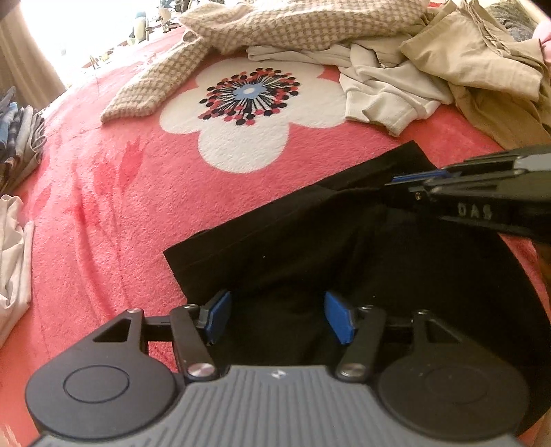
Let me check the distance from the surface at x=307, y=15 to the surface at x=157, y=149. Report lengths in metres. Straight line: 0.274 m.
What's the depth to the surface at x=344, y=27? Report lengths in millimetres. 260 mm from the camera.
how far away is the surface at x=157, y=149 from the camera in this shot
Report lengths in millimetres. Around 243 mm.
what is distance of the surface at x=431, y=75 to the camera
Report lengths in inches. Looks like 9.8 in.
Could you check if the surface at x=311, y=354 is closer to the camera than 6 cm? Nope
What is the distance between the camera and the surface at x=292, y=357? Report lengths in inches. I'd estimate 5.1 in.
